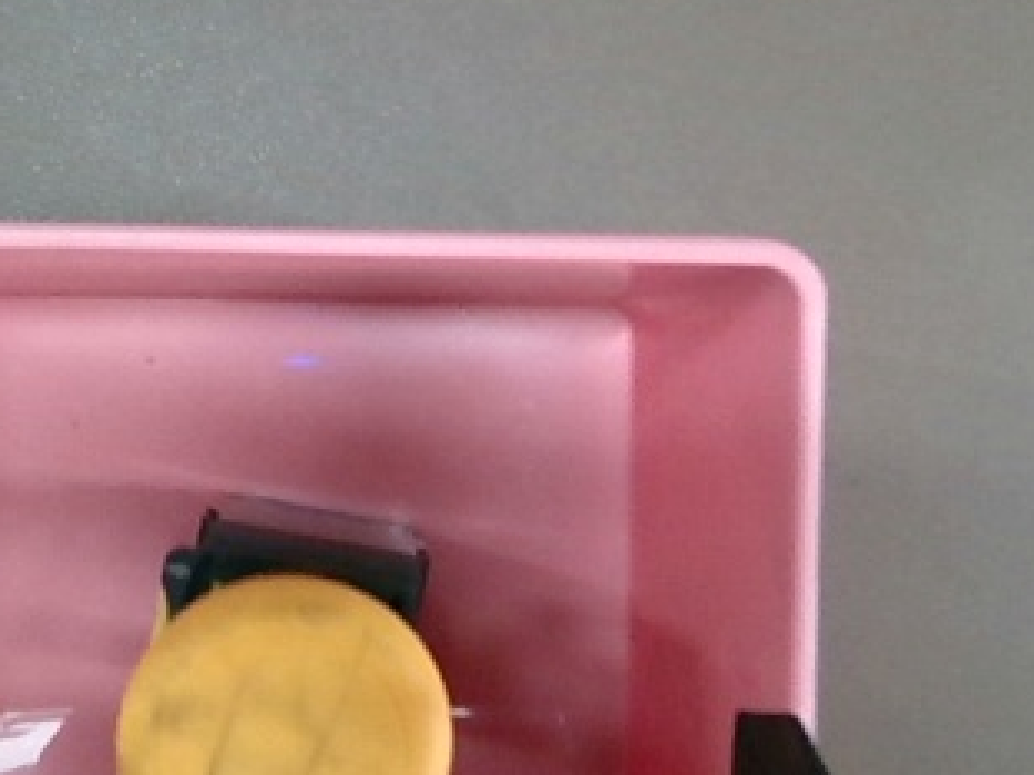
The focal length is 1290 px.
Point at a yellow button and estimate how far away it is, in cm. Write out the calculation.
Location: (284, 720)
Opposite edges: (118, 745), (450, 745)
Span in pixels = 450 - 118 = 332 px
True span ≈ 3.9 cm
Depth = focal length * true span / span in pixels = 1290 * 3.9 / 332 = 15.2 cm
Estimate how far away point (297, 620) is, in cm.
15.1
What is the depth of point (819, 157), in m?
0.240
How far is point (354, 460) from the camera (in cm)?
23.1
